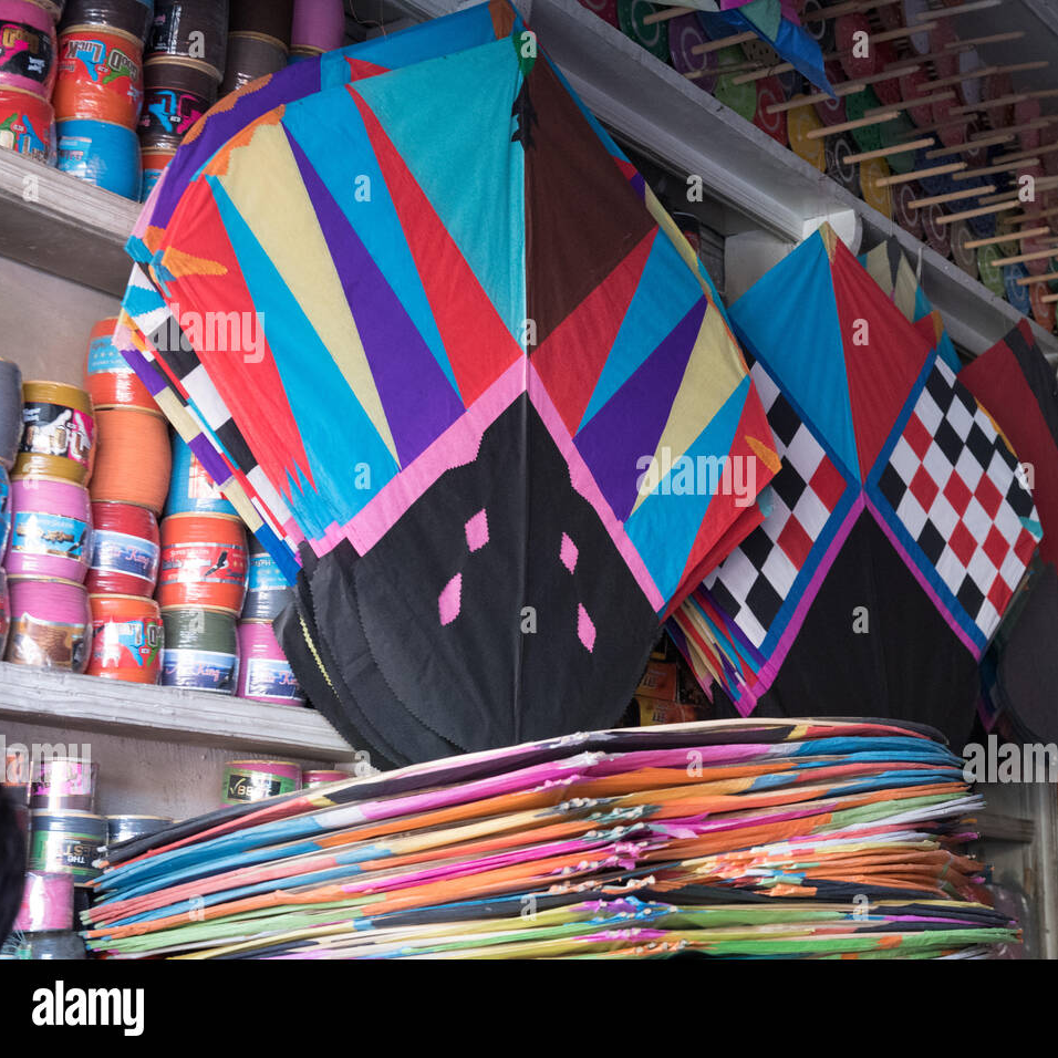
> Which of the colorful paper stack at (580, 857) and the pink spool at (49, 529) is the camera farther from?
Of the colorful paper stack at (580, 857) and the pink spool at (49, 529), the more distant from the viewpoint is the pink spool.
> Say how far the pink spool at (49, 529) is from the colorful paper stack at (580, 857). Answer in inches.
The distance from the pink spool at (49, 529) to the colorful paper stack at (580, 857) is 17.5 inches.
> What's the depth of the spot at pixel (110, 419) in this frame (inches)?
In camera coordinates, the spot at pixel (110, 419) has a depth of 55.8 inches.
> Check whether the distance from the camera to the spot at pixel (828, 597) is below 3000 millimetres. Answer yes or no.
Yes.
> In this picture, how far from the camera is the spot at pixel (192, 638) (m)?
From the lens, the spot at pixel (192, 638) is about 1.403 metres away.
